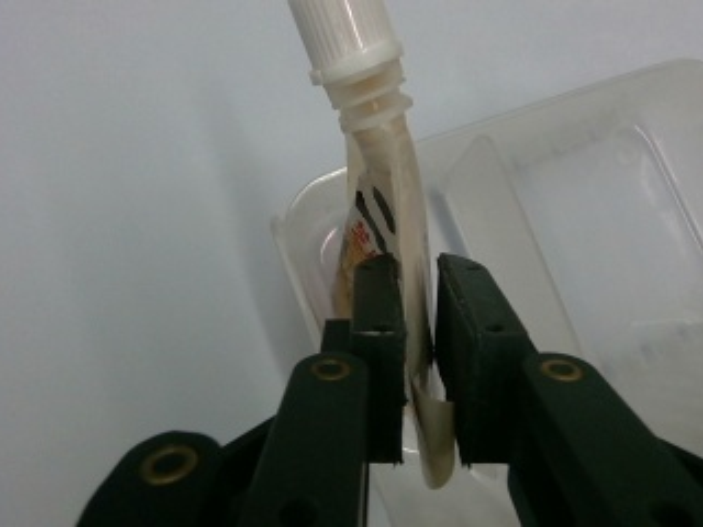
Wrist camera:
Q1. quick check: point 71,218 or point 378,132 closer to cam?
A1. point 378,132

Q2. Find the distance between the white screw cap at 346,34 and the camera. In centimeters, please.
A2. ~8.5cm

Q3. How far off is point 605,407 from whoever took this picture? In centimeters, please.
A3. ~6.0cm

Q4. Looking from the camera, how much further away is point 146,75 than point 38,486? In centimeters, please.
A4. ~3.6cm

